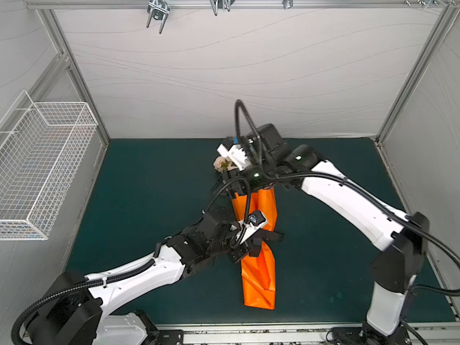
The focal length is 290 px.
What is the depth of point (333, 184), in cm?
53.1
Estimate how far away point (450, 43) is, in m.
0.911
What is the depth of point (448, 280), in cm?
91.5
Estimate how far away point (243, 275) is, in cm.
78.8
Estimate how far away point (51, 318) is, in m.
0.441
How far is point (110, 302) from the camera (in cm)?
44.5
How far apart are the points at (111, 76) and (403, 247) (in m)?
1.007
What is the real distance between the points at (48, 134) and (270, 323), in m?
0.811
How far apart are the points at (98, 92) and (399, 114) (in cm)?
116.5
